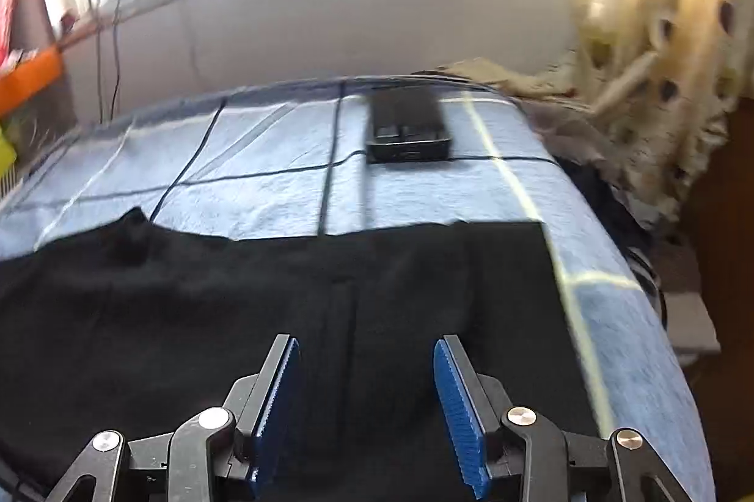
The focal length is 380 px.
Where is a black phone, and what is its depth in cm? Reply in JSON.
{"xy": [408, 131], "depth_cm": 34.3}
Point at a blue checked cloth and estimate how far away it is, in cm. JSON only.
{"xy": [266, 195], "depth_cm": 31.0}
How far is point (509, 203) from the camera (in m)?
0.27
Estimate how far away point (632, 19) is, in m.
0.40
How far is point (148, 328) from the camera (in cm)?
20.2
